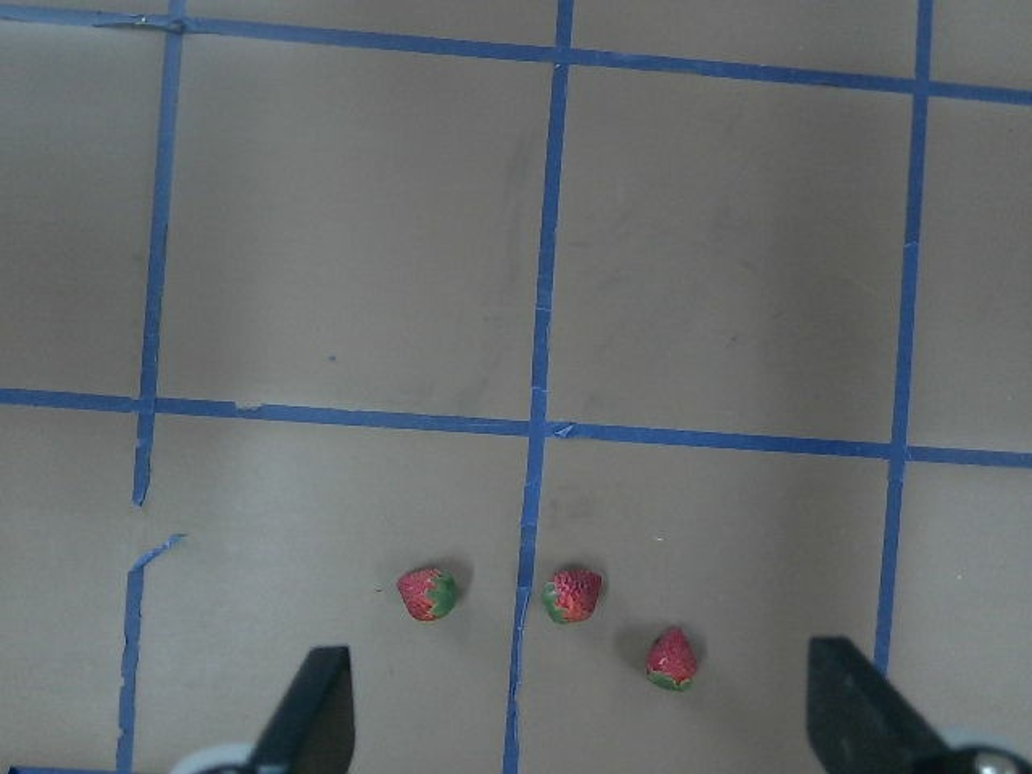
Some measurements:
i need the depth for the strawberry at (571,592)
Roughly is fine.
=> Approx. 18 in.
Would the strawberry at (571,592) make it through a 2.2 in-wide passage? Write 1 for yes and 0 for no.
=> 1
